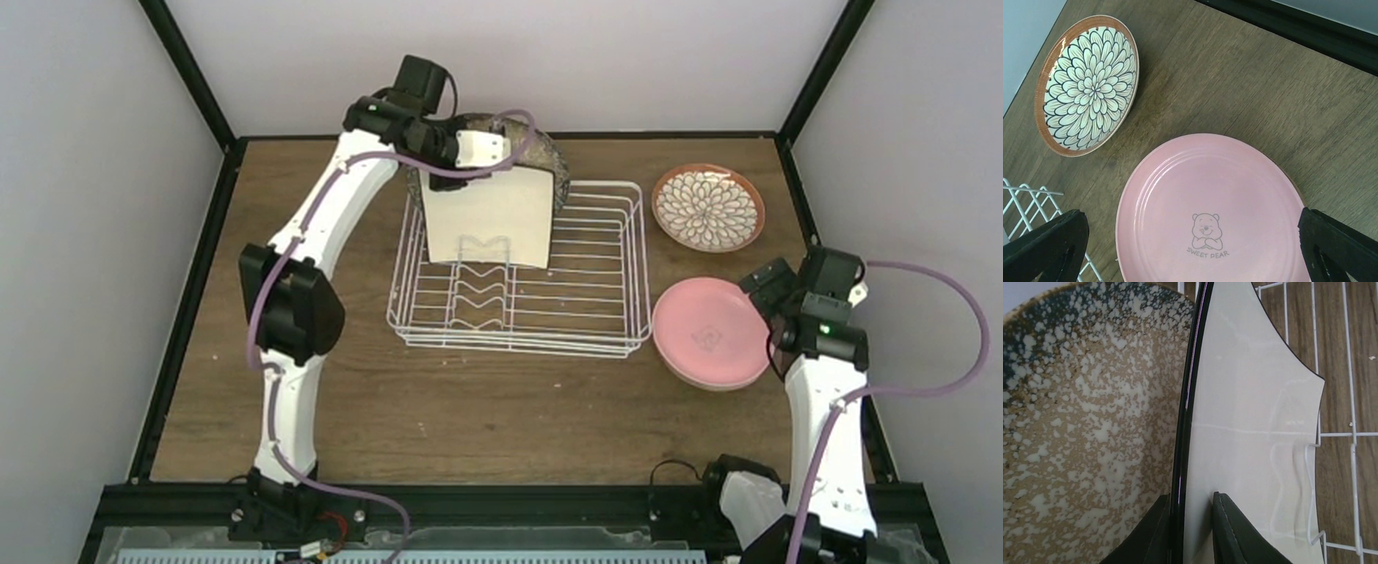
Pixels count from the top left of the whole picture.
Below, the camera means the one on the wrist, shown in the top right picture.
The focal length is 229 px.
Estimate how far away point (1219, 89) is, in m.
0.271
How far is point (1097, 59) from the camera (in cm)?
35.9
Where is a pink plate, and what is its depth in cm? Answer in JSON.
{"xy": [1208, 217], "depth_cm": 23.8}
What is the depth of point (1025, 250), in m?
0.062
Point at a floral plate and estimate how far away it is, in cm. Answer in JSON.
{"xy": [1088, 85], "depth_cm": 35.7}
